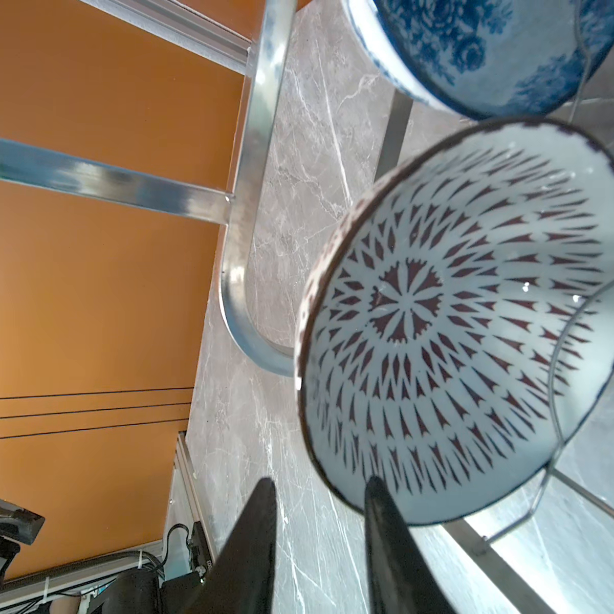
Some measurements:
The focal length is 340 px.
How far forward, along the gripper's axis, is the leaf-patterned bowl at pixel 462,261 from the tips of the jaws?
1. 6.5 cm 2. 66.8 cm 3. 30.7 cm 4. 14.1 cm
1
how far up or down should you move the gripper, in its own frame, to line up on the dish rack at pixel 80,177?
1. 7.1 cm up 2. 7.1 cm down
1
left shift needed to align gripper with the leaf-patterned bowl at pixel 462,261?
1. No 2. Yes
1
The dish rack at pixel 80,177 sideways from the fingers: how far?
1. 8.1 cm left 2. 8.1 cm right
1
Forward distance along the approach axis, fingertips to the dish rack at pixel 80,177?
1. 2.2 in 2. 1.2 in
1
